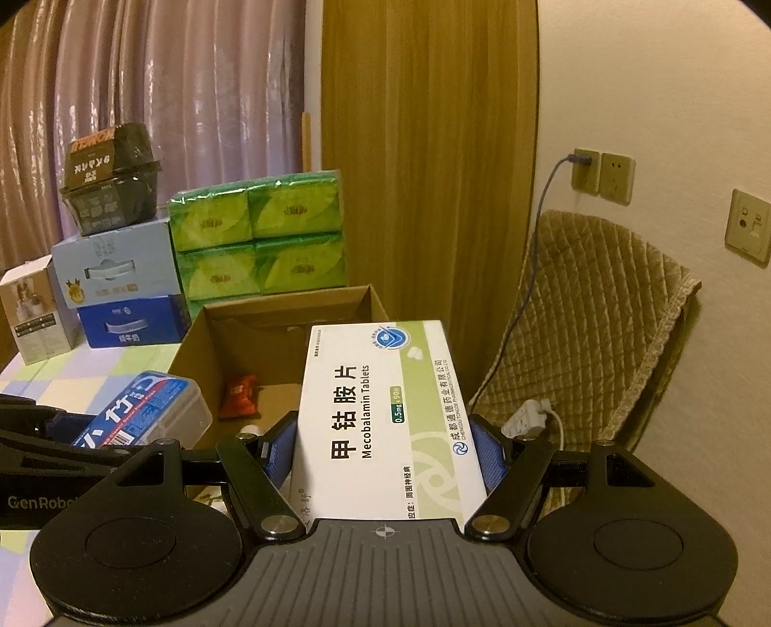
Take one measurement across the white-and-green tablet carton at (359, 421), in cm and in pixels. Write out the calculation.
Real span ≈ 6.3 cm
Opposite edges: (299, 421), (468, 422)
Span in the image = √((468 − 299)² + (422 − 421)²) = 169 px
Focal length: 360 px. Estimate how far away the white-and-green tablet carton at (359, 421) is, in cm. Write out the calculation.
Distance from the camera = focal length × real span / span in the image = 360 × 6.3 / 169 = 13.4 cm
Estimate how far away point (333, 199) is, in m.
0.477
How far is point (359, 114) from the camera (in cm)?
61.5
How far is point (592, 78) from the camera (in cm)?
49.2
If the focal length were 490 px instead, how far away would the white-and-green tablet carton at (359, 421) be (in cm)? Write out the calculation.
Distance from the camera = focal length × real span / span in the image = 490 × 6.3 / 169 = 18.3 cm
